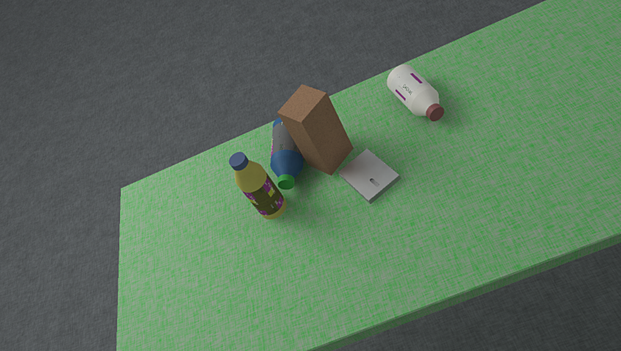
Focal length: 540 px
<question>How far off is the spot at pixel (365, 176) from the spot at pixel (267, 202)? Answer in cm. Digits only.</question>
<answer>17.9</answer>
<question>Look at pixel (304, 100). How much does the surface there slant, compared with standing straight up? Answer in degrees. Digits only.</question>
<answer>90</answer>
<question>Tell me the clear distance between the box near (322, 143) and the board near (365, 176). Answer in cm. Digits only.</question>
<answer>1.5</answer>
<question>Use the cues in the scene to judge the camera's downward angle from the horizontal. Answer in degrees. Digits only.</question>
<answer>48</answer>
